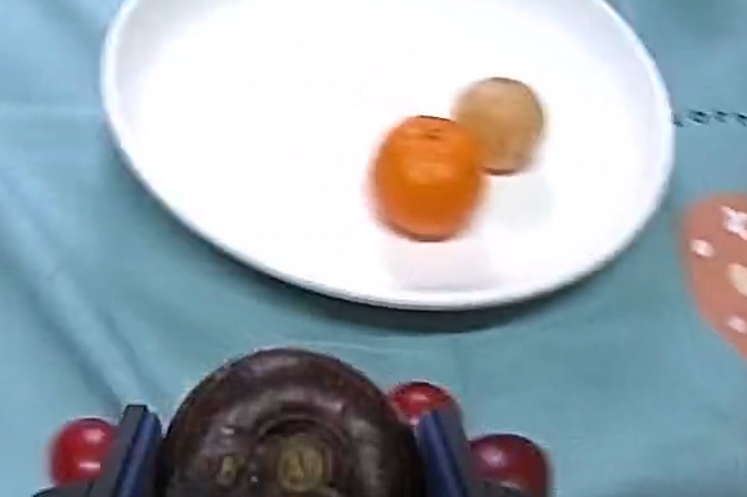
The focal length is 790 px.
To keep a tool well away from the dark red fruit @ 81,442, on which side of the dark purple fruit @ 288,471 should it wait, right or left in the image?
Right
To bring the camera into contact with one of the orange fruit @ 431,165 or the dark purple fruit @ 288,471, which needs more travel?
The orange fruit
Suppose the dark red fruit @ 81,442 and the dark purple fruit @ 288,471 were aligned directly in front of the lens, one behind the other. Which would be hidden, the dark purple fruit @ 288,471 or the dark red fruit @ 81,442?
The dark red fruit
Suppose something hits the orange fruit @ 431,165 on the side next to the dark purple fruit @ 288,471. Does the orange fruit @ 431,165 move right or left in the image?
Right
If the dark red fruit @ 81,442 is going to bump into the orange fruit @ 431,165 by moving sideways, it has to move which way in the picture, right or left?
Right
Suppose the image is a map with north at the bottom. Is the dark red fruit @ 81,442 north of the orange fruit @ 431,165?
Yes
